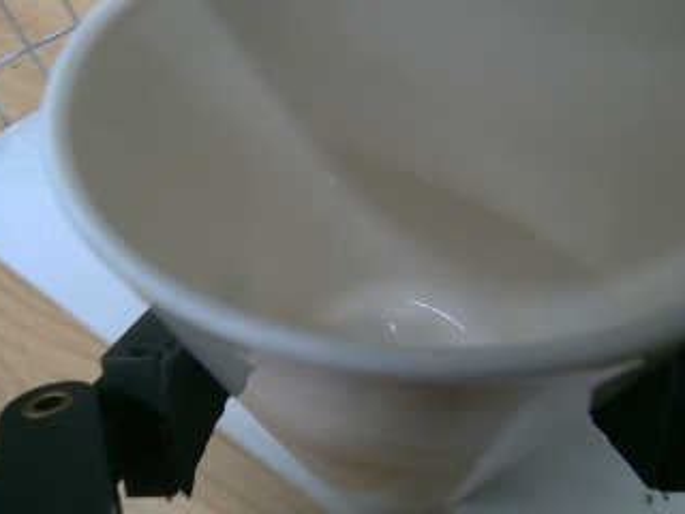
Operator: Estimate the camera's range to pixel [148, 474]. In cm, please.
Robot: Somewhere near 7.1 centimetres.
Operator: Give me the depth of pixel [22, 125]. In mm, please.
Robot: Somewhere near 219 millimetres.
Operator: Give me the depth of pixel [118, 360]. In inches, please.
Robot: About 2.7 inches from the camera.
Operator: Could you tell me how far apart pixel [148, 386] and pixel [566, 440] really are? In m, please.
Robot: approx 0.123 metres
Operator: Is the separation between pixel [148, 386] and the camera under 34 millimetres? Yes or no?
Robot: No
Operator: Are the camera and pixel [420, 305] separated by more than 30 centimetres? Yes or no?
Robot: No
